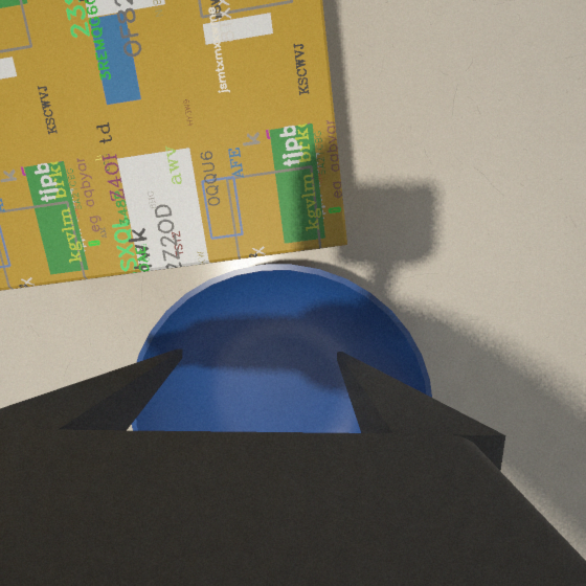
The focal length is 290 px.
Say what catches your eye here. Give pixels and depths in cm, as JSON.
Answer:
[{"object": "box", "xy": [162, 136], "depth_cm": 8.4}, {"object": "bowl", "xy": [273, 353], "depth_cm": 18.9}]

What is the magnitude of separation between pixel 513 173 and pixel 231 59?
175 mm

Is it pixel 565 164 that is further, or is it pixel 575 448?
pixel 575 448

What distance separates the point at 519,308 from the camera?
0.604ft

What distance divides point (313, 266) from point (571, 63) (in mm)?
185

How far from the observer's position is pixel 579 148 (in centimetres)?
17.0

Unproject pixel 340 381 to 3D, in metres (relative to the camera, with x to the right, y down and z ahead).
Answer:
(0.031, 0.058, 0.190)

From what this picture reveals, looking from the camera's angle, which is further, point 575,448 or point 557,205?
point 575,448

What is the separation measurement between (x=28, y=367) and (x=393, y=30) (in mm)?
315

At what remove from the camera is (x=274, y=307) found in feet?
0.586

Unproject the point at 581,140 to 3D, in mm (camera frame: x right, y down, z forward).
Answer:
(169, -89, 169)

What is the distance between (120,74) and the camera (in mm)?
82

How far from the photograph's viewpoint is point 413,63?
166 millimetres

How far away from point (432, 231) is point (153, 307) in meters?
0.185

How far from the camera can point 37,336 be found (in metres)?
0.196

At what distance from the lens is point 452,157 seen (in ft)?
0.566

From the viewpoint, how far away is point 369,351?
6.98 inches
